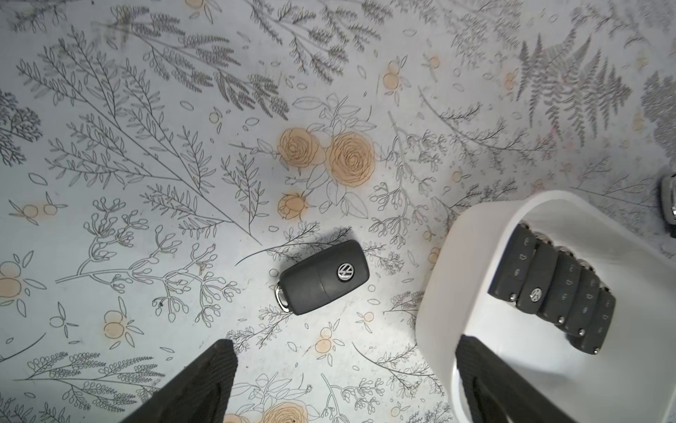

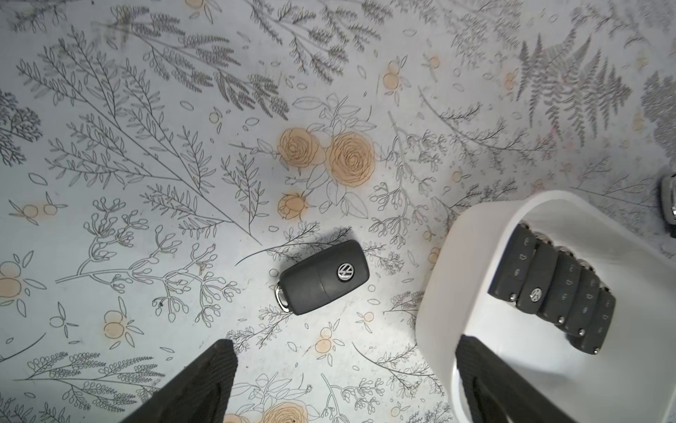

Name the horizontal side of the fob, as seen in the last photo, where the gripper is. left
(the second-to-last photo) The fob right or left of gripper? right
